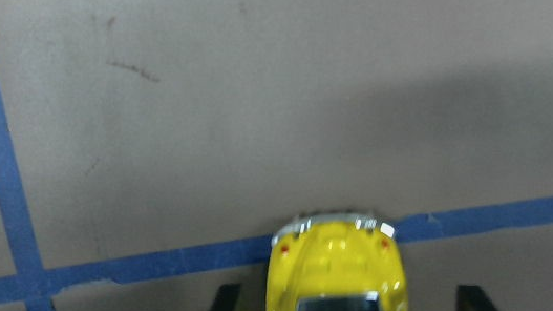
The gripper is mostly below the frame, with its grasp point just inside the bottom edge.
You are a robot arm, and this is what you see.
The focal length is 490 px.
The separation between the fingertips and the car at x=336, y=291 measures 1.7 centimetres.
